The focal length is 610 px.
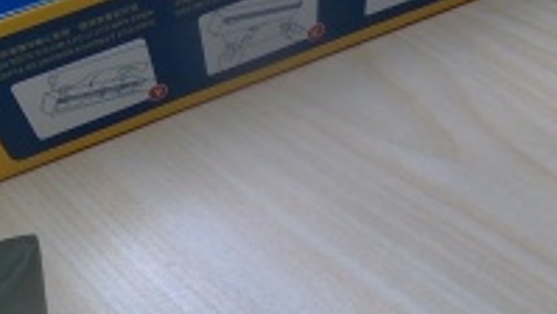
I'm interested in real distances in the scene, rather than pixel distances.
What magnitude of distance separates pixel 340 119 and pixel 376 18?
0.124 feet

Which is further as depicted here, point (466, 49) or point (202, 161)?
point (466, 49)

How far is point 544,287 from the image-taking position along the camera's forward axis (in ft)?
0.500

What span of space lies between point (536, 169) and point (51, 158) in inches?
5.53

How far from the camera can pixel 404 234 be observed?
0.536ft

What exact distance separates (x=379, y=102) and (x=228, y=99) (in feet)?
0.154

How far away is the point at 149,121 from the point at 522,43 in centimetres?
12.3

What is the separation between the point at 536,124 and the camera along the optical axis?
18.5 cm

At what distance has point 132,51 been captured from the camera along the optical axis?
0.167 meters

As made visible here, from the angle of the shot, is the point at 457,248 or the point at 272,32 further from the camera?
the point at 272,32

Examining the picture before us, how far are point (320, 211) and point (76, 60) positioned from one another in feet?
0.250

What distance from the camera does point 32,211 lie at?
0.561 feet

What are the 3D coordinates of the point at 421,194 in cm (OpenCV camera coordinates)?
(4.0, 1.1, 17.1)

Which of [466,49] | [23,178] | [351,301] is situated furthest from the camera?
[466,49]

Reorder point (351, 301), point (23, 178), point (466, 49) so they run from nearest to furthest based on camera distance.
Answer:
point (351, 301) < point (23, 178) < point (466, 49)

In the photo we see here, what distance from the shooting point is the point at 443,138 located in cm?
18.2

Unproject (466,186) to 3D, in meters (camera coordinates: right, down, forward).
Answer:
(0.052, 0.009, 0.172)

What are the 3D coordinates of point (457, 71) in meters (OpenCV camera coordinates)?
(0.057, -0.026, 0.199)

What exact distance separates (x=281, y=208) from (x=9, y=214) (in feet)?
0.256

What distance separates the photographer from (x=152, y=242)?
0.164 meters

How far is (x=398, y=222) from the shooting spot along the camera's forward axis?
0.165 meters

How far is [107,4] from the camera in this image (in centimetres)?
15.3

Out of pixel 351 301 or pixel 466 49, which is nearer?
pixel 351 301
